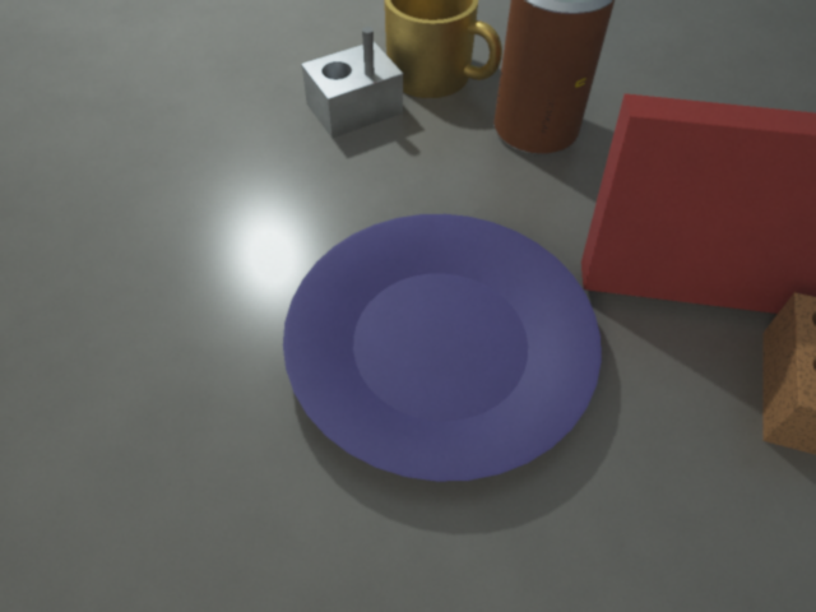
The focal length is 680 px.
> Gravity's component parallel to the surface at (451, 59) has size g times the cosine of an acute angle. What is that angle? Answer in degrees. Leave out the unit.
1
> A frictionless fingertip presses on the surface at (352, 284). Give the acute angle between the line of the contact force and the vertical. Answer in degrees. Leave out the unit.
20
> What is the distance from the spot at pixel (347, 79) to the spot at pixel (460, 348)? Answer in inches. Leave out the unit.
9
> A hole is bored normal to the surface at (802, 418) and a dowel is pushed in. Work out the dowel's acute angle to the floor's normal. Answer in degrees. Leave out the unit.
90
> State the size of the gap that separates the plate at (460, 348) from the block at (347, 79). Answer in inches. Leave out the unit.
4
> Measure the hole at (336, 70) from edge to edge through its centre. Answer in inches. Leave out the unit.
1
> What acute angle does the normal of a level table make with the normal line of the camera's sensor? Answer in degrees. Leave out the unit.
36
